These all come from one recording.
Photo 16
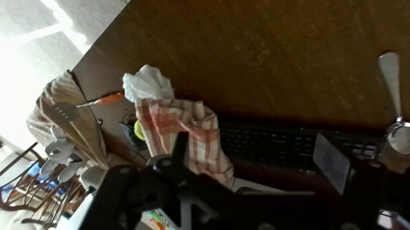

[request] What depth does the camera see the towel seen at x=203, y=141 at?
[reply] 497 mm.
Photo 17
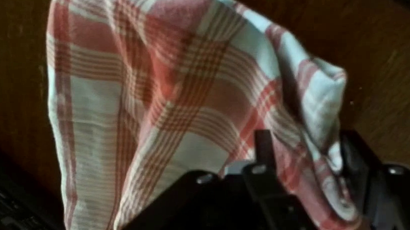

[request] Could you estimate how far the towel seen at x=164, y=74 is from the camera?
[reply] 175 mm.
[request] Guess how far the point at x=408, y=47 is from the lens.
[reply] 178 mm.
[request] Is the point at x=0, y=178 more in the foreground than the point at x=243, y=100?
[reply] No.
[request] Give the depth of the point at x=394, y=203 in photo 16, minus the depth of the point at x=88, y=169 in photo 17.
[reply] -144 mm.
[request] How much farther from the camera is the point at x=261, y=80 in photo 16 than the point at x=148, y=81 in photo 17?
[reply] 240 mm.
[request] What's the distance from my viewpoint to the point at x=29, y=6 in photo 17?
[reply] 274 mm.
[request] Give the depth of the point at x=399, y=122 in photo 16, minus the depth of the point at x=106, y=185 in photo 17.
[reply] 125 mm.
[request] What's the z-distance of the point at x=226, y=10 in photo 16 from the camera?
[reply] 373 mm.
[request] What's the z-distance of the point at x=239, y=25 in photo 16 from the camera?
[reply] 381 mm.
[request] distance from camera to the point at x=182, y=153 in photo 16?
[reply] 130 mm.
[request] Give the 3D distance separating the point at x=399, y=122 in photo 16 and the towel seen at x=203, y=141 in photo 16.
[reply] 344 mm.
